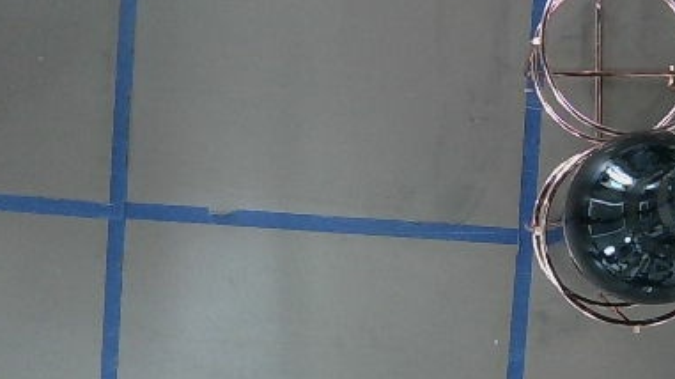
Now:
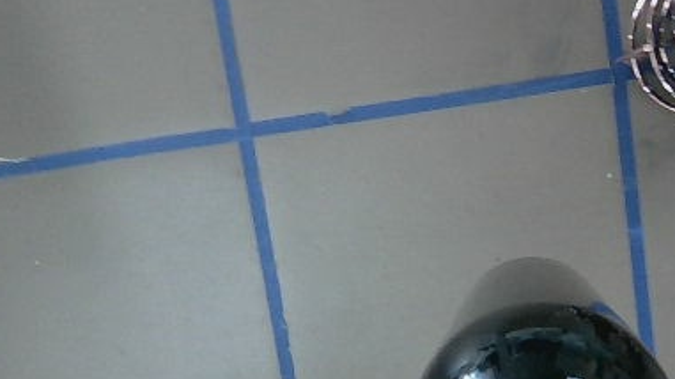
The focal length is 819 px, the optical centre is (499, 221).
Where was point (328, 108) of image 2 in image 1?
[213, 207]
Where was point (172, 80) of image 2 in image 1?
[54, 141]
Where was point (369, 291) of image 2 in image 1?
out of view
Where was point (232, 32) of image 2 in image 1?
[130, 106]
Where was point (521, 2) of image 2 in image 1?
[440, 142]
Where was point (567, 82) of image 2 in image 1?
[471, 234]
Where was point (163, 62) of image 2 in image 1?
[50, 121]
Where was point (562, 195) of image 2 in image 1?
[441, 352]
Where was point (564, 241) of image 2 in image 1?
out of view
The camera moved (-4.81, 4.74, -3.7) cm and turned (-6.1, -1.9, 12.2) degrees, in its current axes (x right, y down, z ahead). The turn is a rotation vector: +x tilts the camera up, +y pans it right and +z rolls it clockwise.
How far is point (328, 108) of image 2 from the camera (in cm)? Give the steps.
Match in image 1: (213, 207)
Lens distortion: small
With the camera's turn undone = (213, 207) rotated by (6.1, 1.9, -12.2) degrees = (236, 178)
Parallax in x = 236 - 328 = -92 px
Pixels from centre = 236 - 499 = -263 px
Depth = (focal length · move right - pixels from centre · move ahead) / parallax = (819 · (-4.81) - (-263) · (-3.7)) / (-92) = (-3939.39 - 973.1) / (-92) = -4912.49 / (-92) = 53.4 cm
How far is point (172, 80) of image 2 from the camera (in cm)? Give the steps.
Match in image 1: (54, 141)
Lens distortion: small
With the camera's turn undone = (54, 141) rotated by (6.1, 1.9, -12.2) degrees = (68, 148)
Parallax in x = 68 - 172 = -104 px
Pixels from centre = 68 - 499 = -431 px
Depth = (focal length · move right - pixels from centre · move ahead) / parallax = (819 · (-4.81) - (-431) · (-3.7)) / (-104) = (-3939.39 - 1594.7) / (-104) = -5534.09 / (-104) = 53.2 cm
